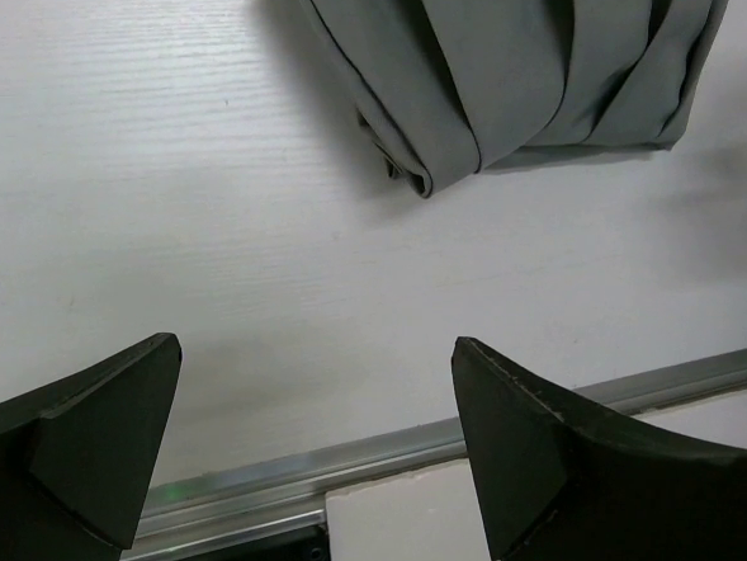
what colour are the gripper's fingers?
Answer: black
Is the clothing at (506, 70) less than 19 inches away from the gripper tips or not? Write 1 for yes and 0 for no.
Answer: 1
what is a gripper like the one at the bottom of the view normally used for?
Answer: it's used for grabbing and holding things.
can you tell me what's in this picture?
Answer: a robot gripper's two fingers are over a pale surface with some folded fabric on it and a metal strip along the edge.
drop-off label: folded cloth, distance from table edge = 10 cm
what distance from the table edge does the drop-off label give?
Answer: the label gives 10 cm.
